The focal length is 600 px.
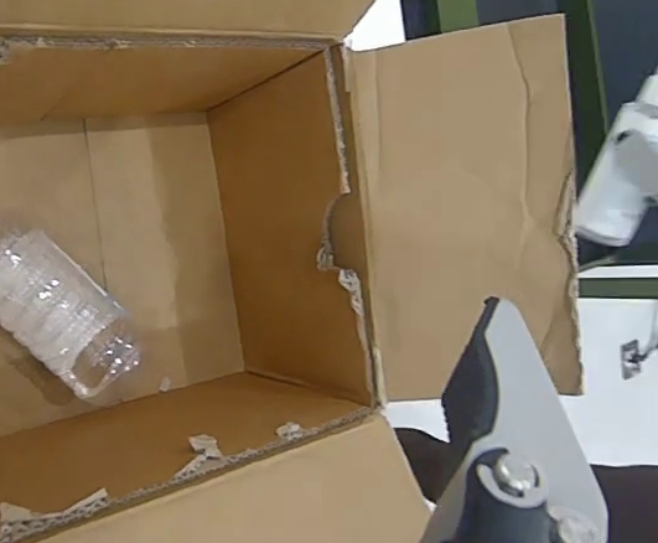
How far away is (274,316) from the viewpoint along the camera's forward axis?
18.28 inches

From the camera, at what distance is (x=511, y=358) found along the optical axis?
117 millimetres

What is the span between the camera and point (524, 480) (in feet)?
0.30

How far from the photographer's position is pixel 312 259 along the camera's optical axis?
0.42 m

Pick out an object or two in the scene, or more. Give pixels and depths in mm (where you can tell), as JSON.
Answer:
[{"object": "box", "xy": [270, 234], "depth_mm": 451}, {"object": "water bottle", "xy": [35, 303]}]

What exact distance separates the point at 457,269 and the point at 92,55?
0.25 metres

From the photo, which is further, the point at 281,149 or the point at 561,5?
the point at 561,5

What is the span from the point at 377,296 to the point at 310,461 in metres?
0.11

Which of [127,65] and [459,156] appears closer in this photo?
[127,65]

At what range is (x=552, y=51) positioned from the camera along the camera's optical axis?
381mm

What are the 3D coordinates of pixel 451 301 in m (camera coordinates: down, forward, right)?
(0.019, 0.401, 0.075)

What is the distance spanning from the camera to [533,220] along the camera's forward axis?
15.57 inches

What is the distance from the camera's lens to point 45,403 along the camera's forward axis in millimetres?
397

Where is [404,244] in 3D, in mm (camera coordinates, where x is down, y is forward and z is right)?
(-17, 397, 46)

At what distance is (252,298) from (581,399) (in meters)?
1.94

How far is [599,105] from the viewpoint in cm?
122.8

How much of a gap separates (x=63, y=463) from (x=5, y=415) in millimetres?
86

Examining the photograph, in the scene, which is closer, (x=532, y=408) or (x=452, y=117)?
(x=532, y=408)
